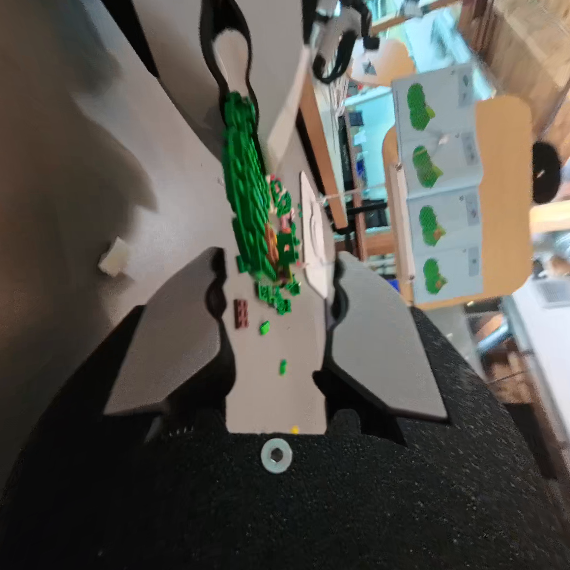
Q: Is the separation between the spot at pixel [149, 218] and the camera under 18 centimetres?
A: yes
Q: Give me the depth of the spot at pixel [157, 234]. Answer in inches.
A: 5.6 inches, roughly.
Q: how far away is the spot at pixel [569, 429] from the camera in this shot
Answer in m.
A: The depth is 2.844 metres.
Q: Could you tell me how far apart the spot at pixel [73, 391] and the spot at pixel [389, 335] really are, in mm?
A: That's roughly 84 millimetres.
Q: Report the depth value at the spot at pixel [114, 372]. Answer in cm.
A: It's roughly 6.8 centimetres from the lens.
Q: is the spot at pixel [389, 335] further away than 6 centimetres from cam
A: yes
